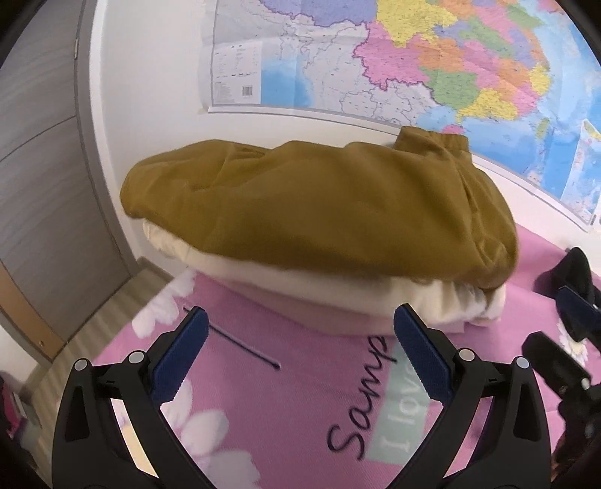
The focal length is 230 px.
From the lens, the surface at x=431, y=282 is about 0.16 m away.
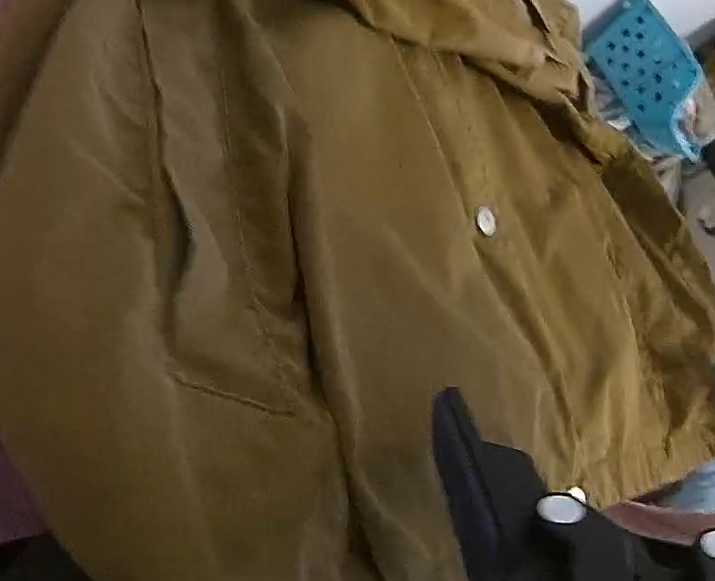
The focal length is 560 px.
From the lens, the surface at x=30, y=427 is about 0.07 m away.
